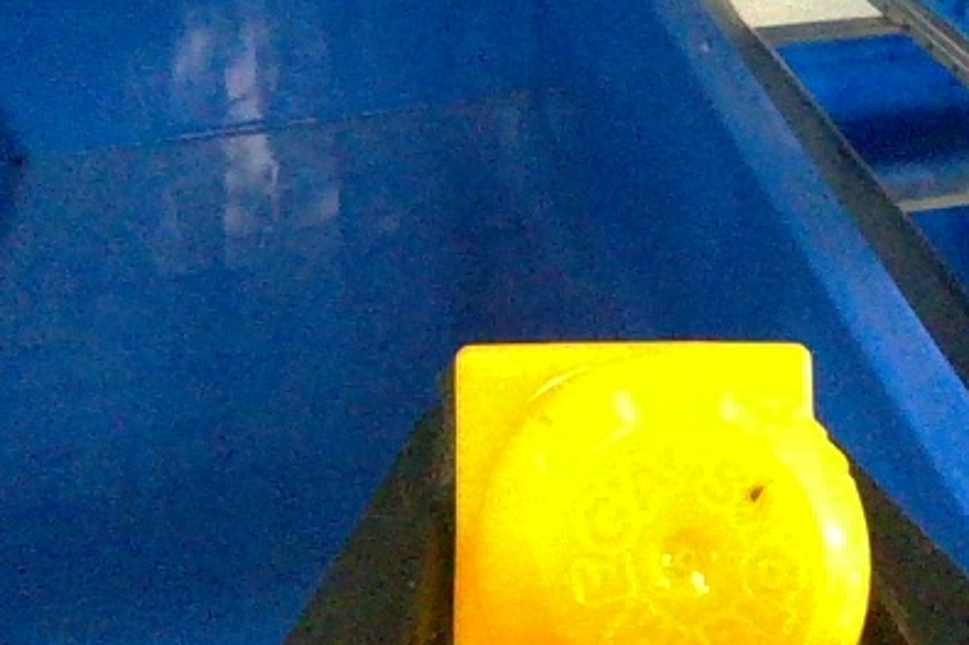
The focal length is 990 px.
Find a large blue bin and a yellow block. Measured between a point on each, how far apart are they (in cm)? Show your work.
Large blue bin: at (79, 354), depth ≈ 46.5 cm
Yellow block: at (658, 575), depth ≈ 6.4 cm
Difference in the image plane ≈ 22.4 cm
Depth difference = 46.5 - 6.4 = 40.1 cm
Straight-line distance = √(difference in the image plane² + depth difference²) = √(22.4² + 40.1²) = 45.9 cm
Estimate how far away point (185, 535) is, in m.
0.392
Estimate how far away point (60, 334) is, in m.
0.475
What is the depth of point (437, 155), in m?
0.570
